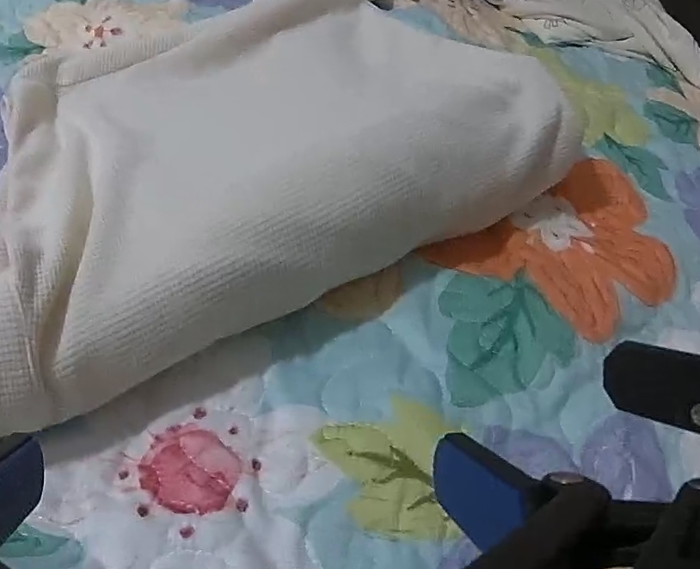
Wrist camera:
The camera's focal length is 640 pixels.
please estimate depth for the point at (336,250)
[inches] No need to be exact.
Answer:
Roughly 11 inches from the viewpoint.
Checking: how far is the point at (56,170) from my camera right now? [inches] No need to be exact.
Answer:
I'd say 13 inches.
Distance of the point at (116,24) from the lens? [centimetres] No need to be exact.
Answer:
Maybe 47 centimetres.
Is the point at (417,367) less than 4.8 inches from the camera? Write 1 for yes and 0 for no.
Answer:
0
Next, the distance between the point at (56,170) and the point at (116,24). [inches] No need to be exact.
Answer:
8 inches
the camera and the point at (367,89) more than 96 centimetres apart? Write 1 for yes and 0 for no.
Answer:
0
